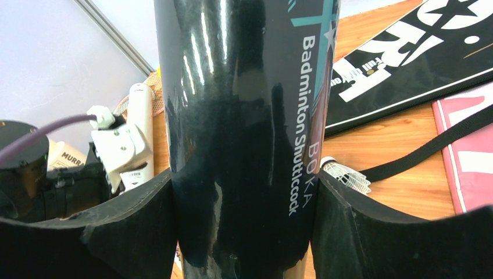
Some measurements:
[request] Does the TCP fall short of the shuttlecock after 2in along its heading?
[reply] Yes
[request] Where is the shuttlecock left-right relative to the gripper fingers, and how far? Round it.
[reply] Right: 6in
